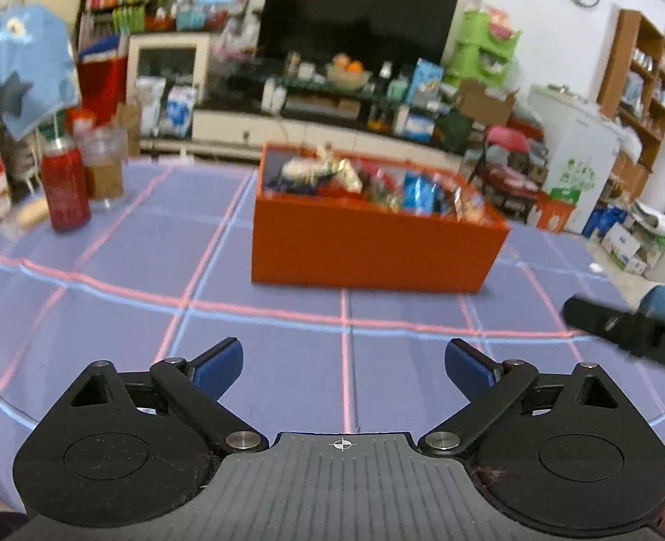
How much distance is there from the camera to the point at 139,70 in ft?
4.45

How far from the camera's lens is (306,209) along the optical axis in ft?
1.02

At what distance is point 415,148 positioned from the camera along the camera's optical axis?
1561 mm

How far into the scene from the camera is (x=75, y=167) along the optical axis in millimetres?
327

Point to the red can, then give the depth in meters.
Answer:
[65,188], 0.325 meters

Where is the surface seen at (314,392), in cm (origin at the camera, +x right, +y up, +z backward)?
(-1.6, -10.0, -26.6)

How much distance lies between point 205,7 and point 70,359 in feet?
6.48

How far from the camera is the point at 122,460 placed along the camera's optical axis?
50mm

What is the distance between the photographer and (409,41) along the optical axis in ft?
4.82

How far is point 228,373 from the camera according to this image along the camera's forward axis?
0.395ft

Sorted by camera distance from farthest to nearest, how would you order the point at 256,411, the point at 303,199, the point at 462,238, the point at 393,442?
1. the point at 462,238
2. the point at 303,199
3. the point at 256,411
4. the point at 393,442

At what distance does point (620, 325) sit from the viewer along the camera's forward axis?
0.374 feet

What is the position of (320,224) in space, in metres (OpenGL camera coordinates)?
(-0.012, 0.044, -0.322)

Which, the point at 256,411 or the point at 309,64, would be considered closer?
the point at 256,411

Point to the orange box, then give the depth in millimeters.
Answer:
(371, 247), 345 millimeters

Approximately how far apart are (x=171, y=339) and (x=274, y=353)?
96 mm

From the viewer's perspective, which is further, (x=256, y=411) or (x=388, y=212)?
(x=388, y=212)

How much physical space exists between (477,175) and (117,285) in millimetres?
1582

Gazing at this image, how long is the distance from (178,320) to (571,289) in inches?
23.13
